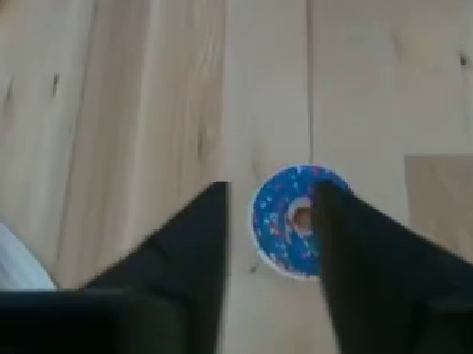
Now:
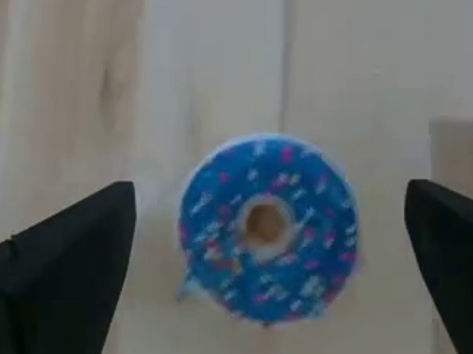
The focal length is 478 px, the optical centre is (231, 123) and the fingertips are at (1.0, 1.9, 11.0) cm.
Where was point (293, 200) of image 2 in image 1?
[320, 199]
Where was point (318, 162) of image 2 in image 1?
[332, 178]
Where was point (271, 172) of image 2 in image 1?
[306, 184]
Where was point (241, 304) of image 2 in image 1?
[292, 261]
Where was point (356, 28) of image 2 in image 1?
[353, 103]
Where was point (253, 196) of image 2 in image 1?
[296, 198]
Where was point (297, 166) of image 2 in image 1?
[320, 180]
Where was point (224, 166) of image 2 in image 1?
[278, 181]
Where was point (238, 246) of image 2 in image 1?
[289, 227]
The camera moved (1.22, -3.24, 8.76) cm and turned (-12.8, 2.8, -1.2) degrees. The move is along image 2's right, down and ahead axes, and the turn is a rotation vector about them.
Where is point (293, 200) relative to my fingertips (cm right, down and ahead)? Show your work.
Same point in image 1: (320, 199)
Lens distortion: small
Corrected for the turn = (320, 199) rotated by (12.8, -2.8, 1.2) degrees = (295, 93)
Parallax in y = 93 - 200 = -107 px
Pixels from centre = 93 - 123 = -30 px
Depth = (focal length * move down - pixels from centre * move ahead) / parallax = (478 * (-3.24) - (-30) * 8.76) / (-107) = (-1548.72 - (-262.8)) / (-107) = -1285.92 / (-107) = 12.0 cm
Right of the camera = (x - centre x) * depth / focal length = (293 - 231) * 12.0 / 478 = 1.6 cm
Down from the camera = (y - centre y) * depth / focal length = (200 - 123) * 12.0 / 478 = 1.9 cm
Offset = (right, down, depth) - fingertips = (1.6, 1.9, 12.0) - (1.0, 1.9, 11.0) = (0.6, 0.0, 1.0) cm
Would closing now pinch that exact spot? maybe
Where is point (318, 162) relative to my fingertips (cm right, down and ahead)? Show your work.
Same point in image 1: (332, 178)
Lens distortion: small
Corrected for the turn = (332, 178) rotated by (12.8, -2.8, 1.2) degrees = (308, 73)
Parallax in y = 73 - 162 = -89 px
Pixels from centre = 73 - 123 = -50 px
Depth = (focal length * move down - pixels from centre * move ahead) / parallax = (478 * (-3.24) - (-50) * 8.76) / (-89) = (-1548.72 - (-438)) / (-89) = -1110.72 / (-89) = 12.5 cm
Right of the camera = (x - centre x) * depth / focal length = (318 - 231) * 12.5 / 478 = 2.3 cm
Down from the camera = (y - centre y) * depth / focal length = (162 - 123) * 12.5 / 478 = 1.0 cm
Offset = (right, down, depth) - fingertips = (2.3, 1.0, 12.5) - (1.0, 1.9, 11.0) = (1.3, -0.9, 1.5) cm
Would closing now pinch that exact spot? no
